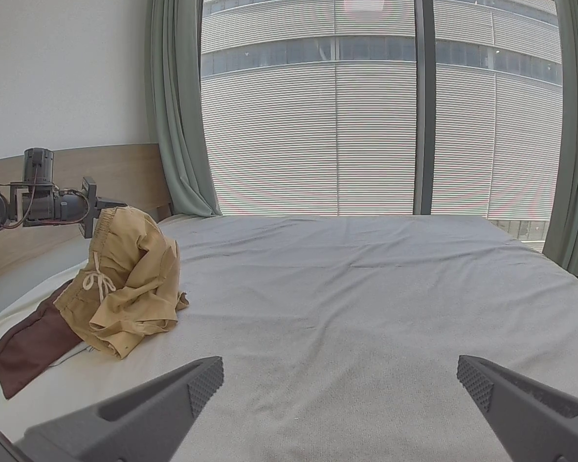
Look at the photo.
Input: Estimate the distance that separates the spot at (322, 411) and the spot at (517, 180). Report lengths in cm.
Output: Approximately 166.7 cm
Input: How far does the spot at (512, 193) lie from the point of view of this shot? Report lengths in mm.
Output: Approximately 1168 mm
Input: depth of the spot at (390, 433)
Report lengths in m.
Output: Approximately 0.269 m
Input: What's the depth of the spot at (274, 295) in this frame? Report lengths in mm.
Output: Approximately 667 mm
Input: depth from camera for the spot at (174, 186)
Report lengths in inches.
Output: Approximately 59.9 in
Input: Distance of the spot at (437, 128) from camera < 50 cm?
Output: No
